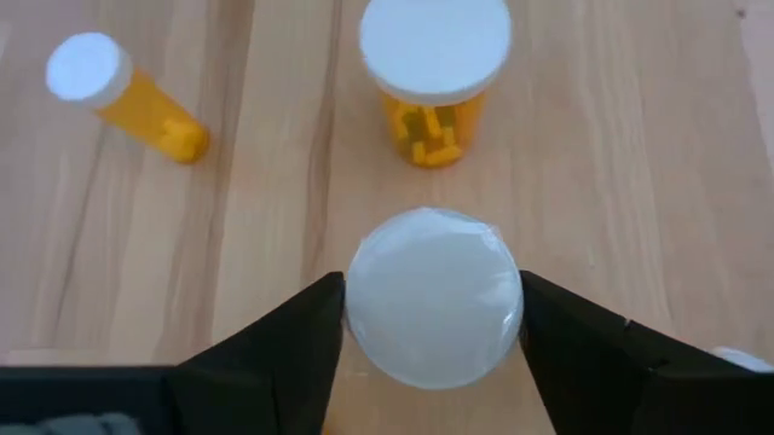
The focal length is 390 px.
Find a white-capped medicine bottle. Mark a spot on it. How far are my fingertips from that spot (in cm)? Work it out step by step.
Where the fingertips would meet: at (426, 285), depth ≈ 10.9 cm
White-capped medicine bottle: at (433, 296), depth ≈ 9.5 cm
Forward = object depth - fingertip depth = 9.5 - 10.9 = -1.4 cm
Right of the fingertips ≈ 0.0 cm
Down from the fingertips ≈ 0.0 cm
Total distance = √(forward² + right² + down²) = √((-1.4)² + 0.0² + 0.0²) = 1.4 cm
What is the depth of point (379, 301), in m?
0.095
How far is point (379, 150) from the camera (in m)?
0.179
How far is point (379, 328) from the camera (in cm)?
9.4
